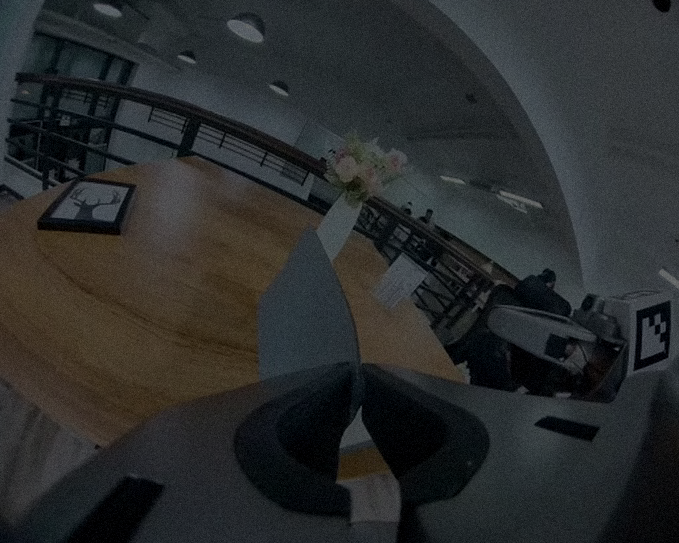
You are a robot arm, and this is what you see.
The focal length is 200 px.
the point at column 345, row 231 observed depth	47.0 centimeters.
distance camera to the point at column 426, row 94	304.1 centimeters.
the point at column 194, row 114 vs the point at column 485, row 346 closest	The point at column 194, row 114.
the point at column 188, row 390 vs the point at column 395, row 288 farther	The point at column 395, row 288.
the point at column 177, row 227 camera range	33.2 centimeters.
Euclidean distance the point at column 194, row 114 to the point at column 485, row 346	197.1 centimeters.
